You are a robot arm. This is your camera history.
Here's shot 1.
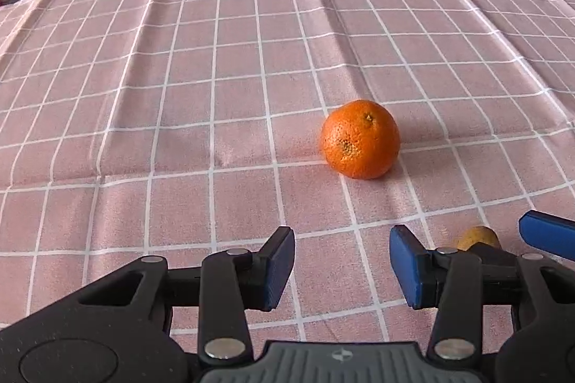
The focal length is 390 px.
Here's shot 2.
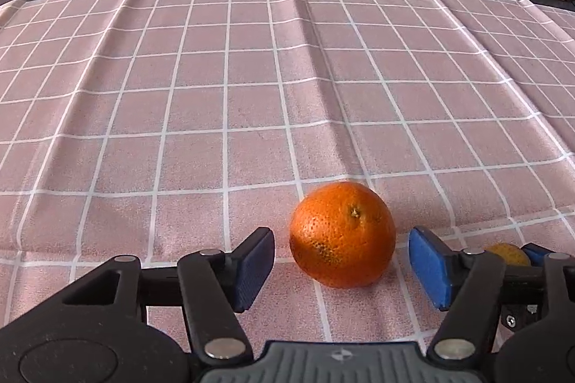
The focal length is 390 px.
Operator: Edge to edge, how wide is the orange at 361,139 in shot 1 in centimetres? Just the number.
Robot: 4.6
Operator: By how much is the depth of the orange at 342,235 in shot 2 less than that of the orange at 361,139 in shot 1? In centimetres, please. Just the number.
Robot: 6.2
